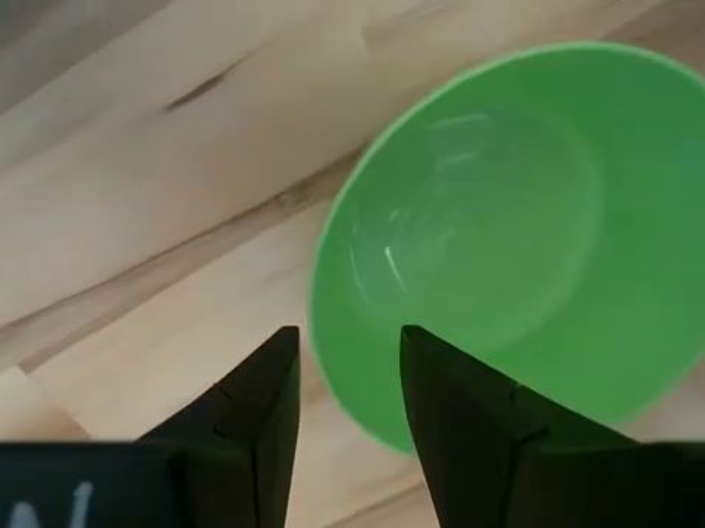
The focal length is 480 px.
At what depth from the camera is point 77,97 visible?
120 millimetres

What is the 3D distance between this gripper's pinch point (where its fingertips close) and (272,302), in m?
0.058

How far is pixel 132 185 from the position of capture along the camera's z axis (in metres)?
0.132

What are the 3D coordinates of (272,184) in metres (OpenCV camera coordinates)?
(-0.025, -0.024, 0.144)

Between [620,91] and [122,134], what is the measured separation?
131 mm

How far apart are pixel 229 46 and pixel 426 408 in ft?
0.338

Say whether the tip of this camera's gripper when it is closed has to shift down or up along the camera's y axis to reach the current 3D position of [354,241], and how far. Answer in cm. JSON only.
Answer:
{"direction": "up", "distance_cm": 2.7}

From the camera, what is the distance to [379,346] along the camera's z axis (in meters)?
0.161

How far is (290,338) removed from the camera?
98mm

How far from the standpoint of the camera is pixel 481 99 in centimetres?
13.9

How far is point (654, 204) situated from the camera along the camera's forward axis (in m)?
0.151

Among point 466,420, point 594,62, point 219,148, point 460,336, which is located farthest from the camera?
point 460,336

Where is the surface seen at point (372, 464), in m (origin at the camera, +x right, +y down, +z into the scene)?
(0.008, 0.085, 0.202)

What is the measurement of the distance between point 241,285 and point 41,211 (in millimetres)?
63

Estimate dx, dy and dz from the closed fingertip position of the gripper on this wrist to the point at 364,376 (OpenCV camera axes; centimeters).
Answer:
(0.3, 1.2, 2.6)

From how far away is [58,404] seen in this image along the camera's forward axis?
0.507ft

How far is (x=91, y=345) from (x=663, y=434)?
24.3 centimetres

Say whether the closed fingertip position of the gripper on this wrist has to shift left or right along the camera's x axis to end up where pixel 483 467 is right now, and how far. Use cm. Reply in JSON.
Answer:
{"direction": "right", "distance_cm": 1.8}

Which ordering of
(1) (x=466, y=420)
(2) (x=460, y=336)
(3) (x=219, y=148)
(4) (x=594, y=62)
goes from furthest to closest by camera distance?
1. (2) (x=460, y=336)
2. (3) (x=219, y=148)
3. (4) (x=594, y=62)
4. (1) (x=466, y=420)

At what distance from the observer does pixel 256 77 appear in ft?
0.429

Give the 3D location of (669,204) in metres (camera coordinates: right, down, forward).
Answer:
(0.092, -0.017, 0.146)

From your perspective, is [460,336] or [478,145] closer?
[478,145]

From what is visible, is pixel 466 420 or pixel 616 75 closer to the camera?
pixel 466 420

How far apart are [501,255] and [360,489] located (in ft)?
0.386

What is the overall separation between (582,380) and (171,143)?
0.150m

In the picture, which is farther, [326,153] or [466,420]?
[326,153]

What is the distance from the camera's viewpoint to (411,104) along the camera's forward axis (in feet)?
0.470
